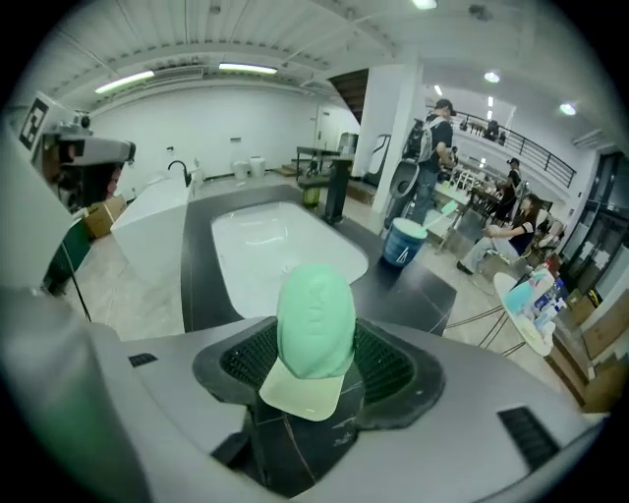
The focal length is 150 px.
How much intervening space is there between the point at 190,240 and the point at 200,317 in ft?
0.772

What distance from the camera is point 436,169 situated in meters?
1.242

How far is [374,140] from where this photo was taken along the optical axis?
2510mm

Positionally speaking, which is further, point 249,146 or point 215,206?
point 249,146

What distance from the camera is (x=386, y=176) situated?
7.113 ft

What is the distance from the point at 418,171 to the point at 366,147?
1761 millimetres

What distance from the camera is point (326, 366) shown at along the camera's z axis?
6.6 centimetres

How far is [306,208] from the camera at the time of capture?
0.518 metres

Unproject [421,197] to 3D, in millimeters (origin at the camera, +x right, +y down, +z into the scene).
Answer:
(1234, -577, 1496)

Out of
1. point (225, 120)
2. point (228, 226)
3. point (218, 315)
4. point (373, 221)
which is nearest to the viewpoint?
point (218, 315)

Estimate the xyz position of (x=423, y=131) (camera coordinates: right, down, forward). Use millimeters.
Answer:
(1072, -1165, 1073)

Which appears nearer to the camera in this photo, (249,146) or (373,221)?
(373,221)

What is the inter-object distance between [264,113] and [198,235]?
4.905 meters

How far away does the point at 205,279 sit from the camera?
23.5cm

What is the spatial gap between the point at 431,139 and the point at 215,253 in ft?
6.376

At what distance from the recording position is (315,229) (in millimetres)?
413

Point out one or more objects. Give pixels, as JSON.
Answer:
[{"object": "pale green dish", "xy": [301, 396]}]

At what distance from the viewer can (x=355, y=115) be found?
3389 mm
